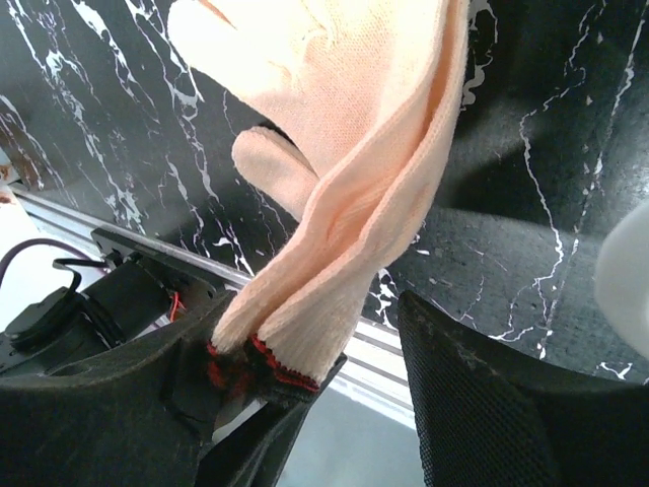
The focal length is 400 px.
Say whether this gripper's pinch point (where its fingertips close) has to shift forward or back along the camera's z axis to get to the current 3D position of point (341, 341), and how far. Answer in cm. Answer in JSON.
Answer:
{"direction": "back", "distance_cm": 2.2}

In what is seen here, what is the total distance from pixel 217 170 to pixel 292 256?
159 mm

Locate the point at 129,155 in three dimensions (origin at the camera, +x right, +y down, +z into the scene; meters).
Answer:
(-0.150, -0.071, 0.303)

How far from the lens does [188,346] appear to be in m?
0.092

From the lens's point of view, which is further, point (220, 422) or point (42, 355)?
point (42, 355)

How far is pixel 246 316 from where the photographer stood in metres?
0.110

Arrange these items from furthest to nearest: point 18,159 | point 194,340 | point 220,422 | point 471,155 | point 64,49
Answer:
point 18,159 → point 64,49 → point 471,155 → point 220,422 → point 194,340

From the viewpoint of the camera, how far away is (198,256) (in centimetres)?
33.3

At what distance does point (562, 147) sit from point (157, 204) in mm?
287

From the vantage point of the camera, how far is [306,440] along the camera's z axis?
0.427 m

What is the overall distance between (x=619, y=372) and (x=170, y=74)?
0.266m

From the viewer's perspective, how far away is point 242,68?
17.3 cm

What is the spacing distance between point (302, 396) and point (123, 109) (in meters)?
0.241

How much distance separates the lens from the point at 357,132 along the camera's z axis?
0.162 m

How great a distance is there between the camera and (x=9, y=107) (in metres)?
0.384

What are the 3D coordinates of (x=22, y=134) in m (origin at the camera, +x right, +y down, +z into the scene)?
(-0.313, -0.117, 0.407)

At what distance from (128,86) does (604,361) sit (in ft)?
0.989

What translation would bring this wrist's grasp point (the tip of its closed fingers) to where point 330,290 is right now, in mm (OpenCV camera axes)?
(4, -8, -37)

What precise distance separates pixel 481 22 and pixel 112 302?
1.108ft

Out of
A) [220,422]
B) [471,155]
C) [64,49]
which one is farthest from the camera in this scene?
[64,49]

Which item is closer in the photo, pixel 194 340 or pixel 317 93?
pixel 194 340

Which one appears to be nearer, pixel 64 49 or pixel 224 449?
pixel 224 449

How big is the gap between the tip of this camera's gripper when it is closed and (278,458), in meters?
0.073

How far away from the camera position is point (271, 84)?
0.558 ft

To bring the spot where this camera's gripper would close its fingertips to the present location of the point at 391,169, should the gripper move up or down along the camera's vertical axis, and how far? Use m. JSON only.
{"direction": "up", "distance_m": 0.041}

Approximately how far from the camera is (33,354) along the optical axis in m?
0.281

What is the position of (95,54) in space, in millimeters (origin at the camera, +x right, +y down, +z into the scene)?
(-148, -125, 253)
